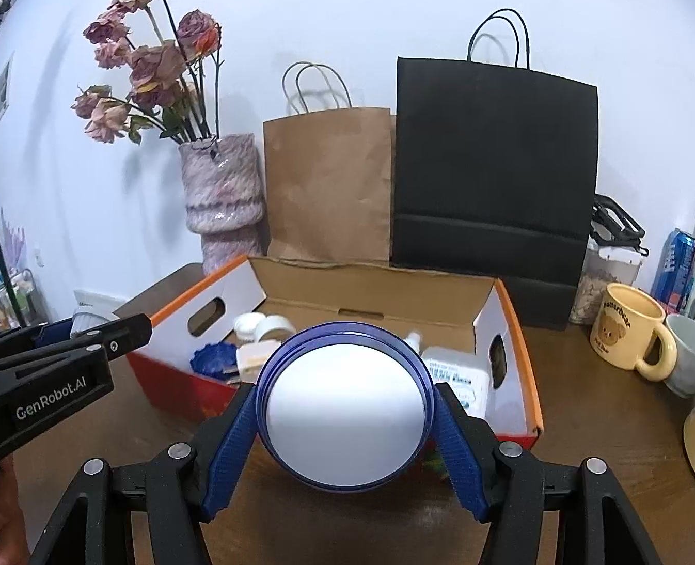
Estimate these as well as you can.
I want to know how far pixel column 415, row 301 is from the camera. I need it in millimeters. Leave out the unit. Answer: 374
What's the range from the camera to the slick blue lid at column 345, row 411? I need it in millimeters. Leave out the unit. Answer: 115
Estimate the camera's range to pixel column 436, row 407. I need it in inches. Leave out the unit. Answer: 4.3
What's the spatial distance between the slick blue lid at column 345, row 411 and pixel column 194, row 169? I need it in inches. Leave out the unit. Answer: 16.7
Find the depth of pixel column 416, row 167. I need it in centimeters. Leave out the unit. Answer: 34.8
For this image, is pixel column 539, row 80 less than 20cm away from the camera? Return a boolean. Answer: false
